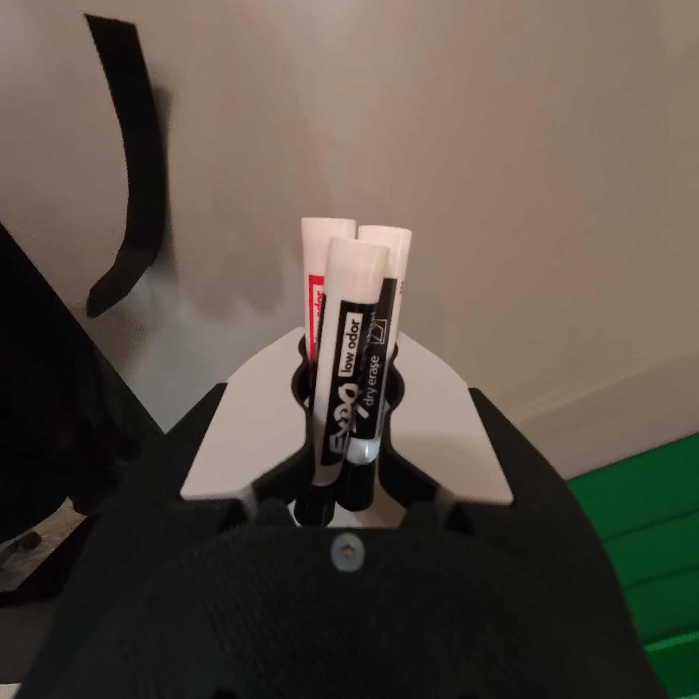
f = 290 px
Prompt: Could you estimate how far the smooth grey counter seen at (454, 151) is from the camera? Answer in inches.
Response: 6.4 inches

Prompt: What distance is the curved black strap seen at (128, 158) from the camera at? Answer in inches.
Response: 6.5 inches

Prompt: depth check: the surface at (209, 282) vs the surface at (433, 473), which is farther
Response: The surface at (209, 282)

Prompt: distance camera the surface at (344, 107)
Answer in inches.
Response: 6.2 inches

